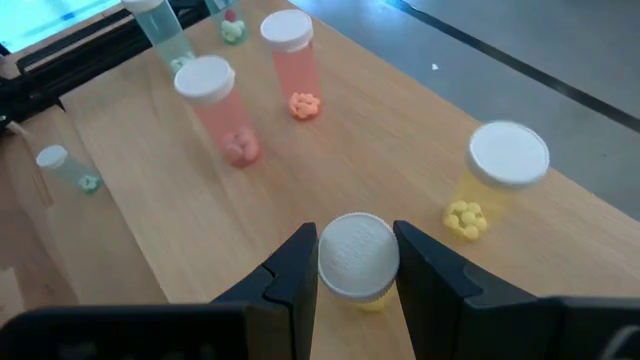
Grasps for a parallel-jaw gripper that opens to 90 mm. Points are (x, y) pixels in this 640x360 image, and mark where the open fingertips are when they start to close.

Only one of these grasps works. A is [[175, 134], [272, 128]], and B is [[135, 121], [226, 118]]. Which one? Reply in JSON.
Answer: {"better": "A", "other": "finger_hits_object"}

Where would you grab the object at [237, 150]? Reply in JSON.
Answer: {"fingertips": [[182, 139], [266, 99]]}

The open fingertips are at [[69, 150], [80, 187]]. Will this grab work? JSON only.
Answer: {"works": true}

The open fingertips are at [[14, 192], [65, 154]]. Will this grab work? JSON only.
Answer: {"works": false, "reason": "slips"}

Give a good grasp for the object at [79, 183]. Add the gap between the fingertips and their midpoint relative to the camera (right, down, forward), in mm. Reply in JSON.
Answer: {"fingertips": [[47, 189], [96, 152]], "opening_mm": 61, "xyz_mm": [-282, -11, 354]}

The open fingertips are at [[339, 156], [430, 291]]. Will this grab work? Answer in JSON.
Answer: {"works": false, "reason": "misses"}

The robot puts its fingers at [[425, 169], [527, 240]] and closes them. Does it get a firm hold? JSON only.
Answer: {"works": true}

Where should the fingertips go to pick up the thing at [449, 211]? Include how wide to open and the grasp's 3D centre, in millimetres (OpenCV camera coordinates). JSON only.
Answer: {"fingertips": [[432, 161], [540, 223]], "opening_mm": 49, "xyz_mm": [66, 4, 137]}

